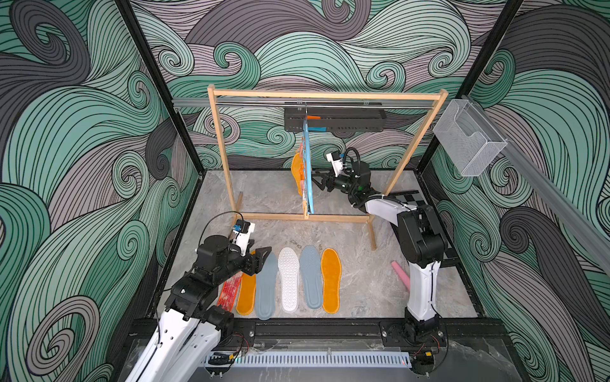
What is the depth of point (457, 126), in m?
0.842
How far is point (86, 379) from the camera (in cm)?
61.3
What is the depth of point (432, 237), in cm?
56.5
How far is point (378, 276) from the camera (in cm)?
87.9
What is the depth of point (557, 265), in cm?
61.8
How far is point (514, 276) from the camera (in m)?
0.741
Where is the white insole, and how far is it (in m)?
(288, 265), 0.897 m
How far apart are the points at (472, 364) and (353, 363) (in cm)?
36.0
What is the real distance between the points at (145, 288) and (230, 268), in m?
0.481
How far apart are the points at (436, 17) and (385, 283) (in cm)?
91.9
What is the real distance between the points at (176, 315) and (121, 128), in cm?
60.7
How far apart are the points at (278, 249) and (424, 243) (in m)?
0.566
